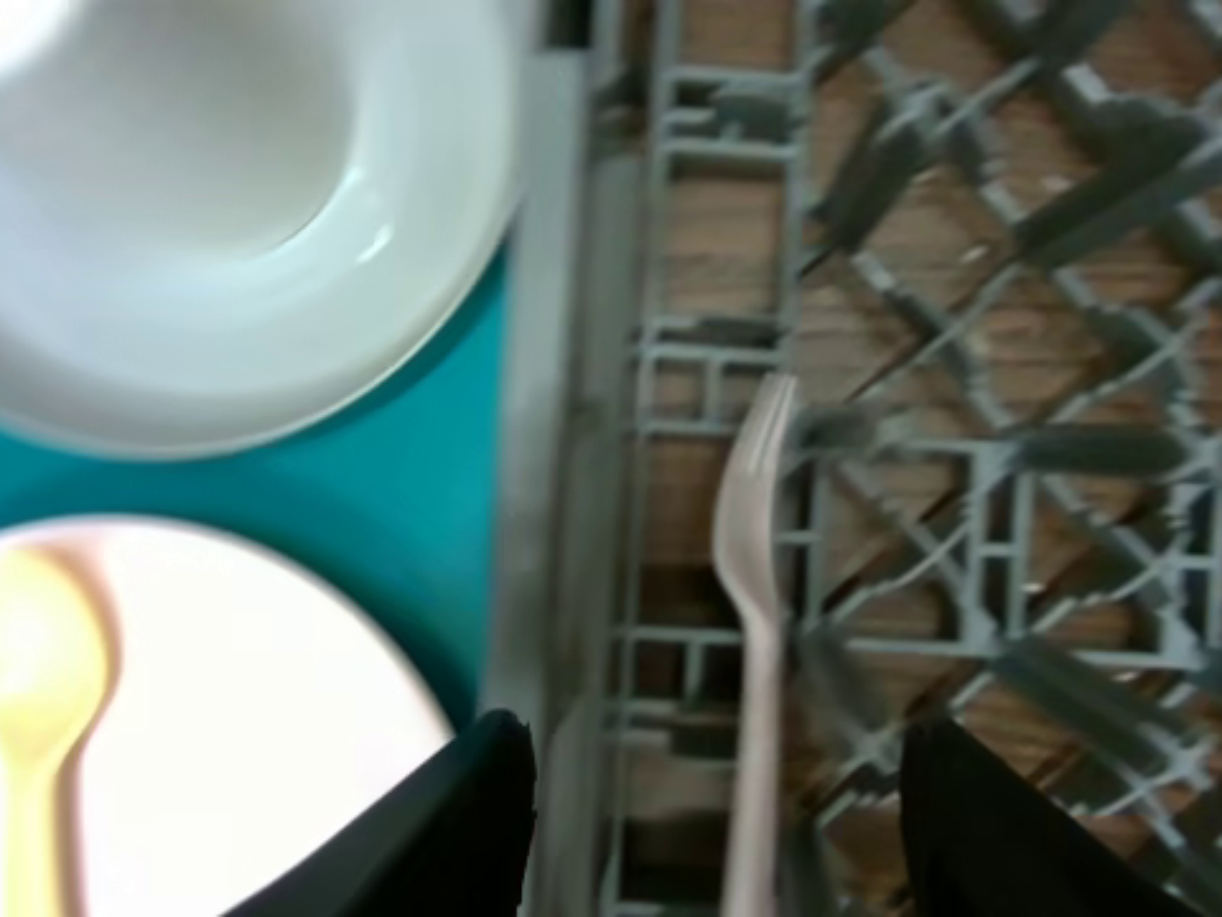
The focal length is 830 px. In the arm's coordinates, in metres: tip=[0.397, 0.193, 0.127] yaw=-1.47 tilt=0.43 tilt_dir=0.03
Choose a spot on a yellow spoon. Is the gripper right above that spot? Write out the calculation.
Yellow spoon: pixel (44, 640)
Where the gripper would land: (700, 586)
Error right in the picture ≈ -0.168 m
Error up in the picture ≈ -0.014 m
Picture right, in the arm's axes = (cos(yaw), sin(yaw)) = (cos(-1.47), sin(-1.47)) = (0.101, -0.995)
Picture up, in the arm's axes = (-sin(yaw), cos(yaw)) = (0.995, 0.101)
Move = error right × picture right + error up × picture up = -0.168 × (0.101, -0.995) + (-0.014) × (0.995, 0.101) = (-0.031, 0.166) m
Target = tip + move = (0.397, 0.193) + (-0.031, 0.166) = (0.366, 0.359) m
Length of the move = √((-0.031)² + 0.166²) = 0.169 m
Lined up (within 0.02 m)? 0.169 ≥ 0.02, so no
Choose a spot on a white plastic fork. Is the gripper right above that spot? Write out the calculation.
White plastic fork: pixel (747, 546)
Where the gripper would land: (700, 586)
Error right in the picture ≈ 0.010 m
Error up in the picture ≈ 0.013 m
Picture right, in the arm's axes = (cos(yaw), sin(yaw)) = (cos(-1.47), sin(-1.47)) = (0.101, -0.995)
Picture up, in the arm's axes = (-sin(yaw), cos(yaw)) = (0.995, 0.101)
Move = error right × picture right + error up × picture up = 0.010 × (0.101, -0.995) + 0.013 × (0.995, 0.101) = (0.014, -0.009) m
Target = tip + move = (0.397, 0.193) + (0.014, -0.009) = (0.411, 0.184) m
Length of the move = √(0.014² + (-0.009)²) = 0.017 m
Lined up (within 0.02 m)? 0.017 < 0.02, so yes
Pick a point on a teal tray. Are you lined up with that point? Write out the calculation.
Teal tray: pixel (367, 495)
Where the gripper would land: (700, 586)
Error right in the picture ≈ -0.090 m
Error up in the picture ≈ 0.022 m
Picture right, in the arm's axes = (cos(yaw), sin(yaw)) = (cos(-1.47), sin(-1.47)) = (0.101, -0.995)
Picture up, in the arm's axes = (-sin(yaw), cos(yaw)) = (0.995, 0.101)
Move = error right × picture right + error up × picture up = -0.090 × (0.101, -0.995) + 0.022 × (0.995, 0.101) = (0.013, 0.092) m
Target = tip + move = (0.397, 0.193) + (0.013, 0.092) = (0.410, 0.285) m
Length of the move = √(0.013² + 0.092²) = 0.093 m
Lined up (within 0.02 m)? 0.093 ≥ 0.02, so no
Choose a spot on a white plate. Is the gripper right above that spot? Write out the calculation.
White plate: pixel (271, 722)
Where the gripper would land: (700, 586)
Error right in the picture ≈ -0.113 m
Error up in the picture ≈ -0.038 m
Picture right, in the arm's axes = (cos(yaw), sin(yaw)) = (cos(-1.47), sin(-1.47)) = (0.101, -0.995)
Picture up, in the arm's axes = (-sin(yaw), cos(yaw)) = (0.995, 0.101)
Move = error right × picture right + error up × picture up = -0.113 × (0.101, -0.995) + (-0.038) × (0.995, 0.101) = (-0.049, 0.109) m
Target = tip + move = (0.397, 0.193) + (-0.049, 0.109) = (0.348, 0.302) m
Length of the move = √((-0.049)² + 0.109²) = 0.120 m
Lined up (within 0.02 m)? 0.120 ≥ 0.02, so no
